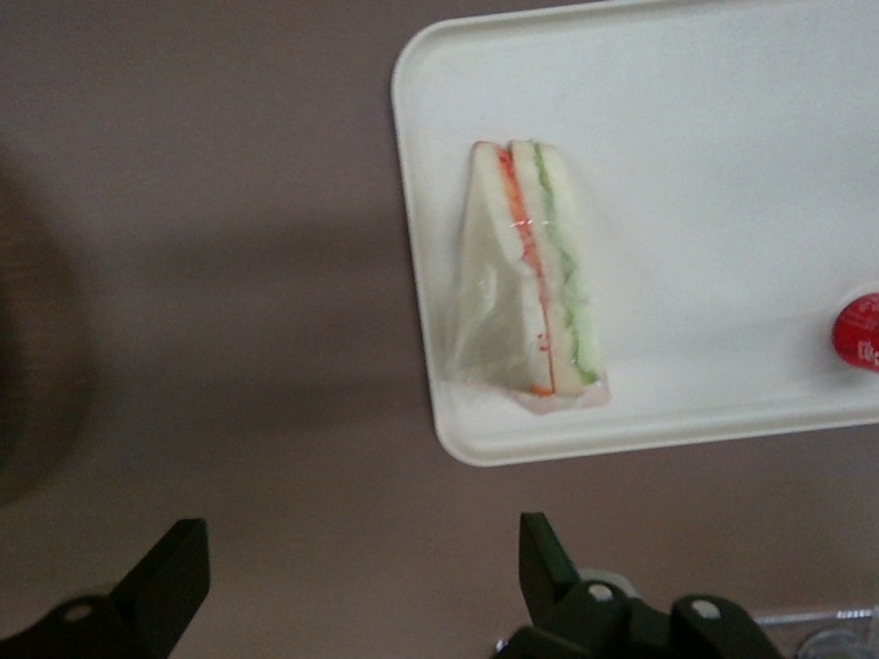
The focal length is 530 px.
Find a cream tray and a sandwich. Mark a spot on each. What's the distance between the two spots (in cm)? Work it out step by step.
Cream tray: at (686, 124), depth ≈ 30.3 cm
Sandwich: at (533, 275), depth ≈ 29.9 cm
Offset across the image ≈ 12.4 cm
Depth offset = 30.3 - 29.9 = 0.4 cm
Straight-line distance = √(offset across the image² + depth offset²) = √(12.4² + 0.4²) = 12.4 cm
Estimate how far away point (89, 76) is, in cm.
29.0
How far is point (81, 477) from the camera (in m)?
0.371
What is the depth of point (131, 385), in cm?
34.9
